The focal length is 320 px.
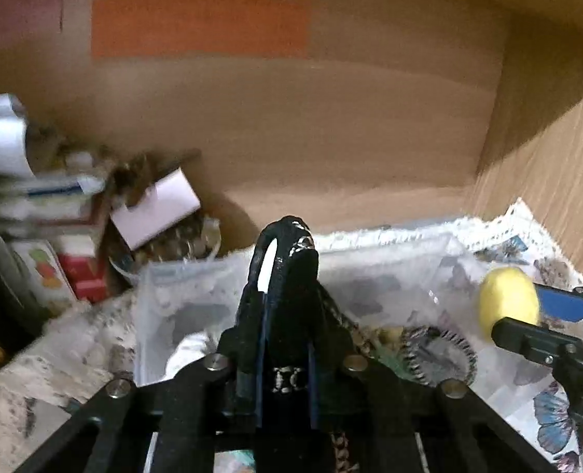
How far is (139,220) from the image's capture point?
0.783ft

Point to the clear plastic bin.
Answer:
(163, 295)

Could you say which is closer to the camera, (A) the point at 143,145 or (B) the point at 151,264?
(B) the point at 151,264

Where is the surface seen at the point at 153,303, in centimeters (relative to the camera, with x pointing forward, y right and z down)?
(18.4, -8.6, 4.3)

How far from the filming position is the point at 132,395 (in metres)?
0.07

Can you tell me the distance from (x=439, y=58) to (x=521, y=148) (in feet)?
0.60

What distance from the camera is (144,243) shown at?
0.25 metres

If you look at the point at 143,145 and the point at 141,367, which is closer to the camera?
the point at 141,367

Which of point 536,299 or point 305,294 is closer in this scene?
point 305,294

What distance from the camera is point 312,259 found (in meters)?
0.10

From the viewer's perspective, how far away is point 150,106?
258 mm

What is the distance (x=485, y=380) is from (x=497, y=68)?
0.42 meters

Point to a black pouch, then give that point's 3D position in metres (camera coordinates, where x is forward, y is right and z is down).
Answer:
(292, 300), at (0.095, 0.000, 0.019)

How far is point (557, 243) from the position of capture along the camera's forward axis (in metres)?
0.32

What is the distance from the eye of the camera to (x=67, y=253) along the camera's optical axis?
19.3 cm

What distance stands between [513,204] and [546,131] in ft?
0.40

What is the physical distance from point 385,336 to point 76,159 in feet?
0.89

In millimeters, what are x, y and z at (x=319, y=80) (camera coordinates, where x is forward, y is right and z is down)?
(299, 29, -160)

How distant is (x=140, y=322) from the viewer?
0.16 meters

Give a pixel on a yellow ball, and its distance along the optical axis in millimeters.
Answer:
(508, 306), 143 millimeters
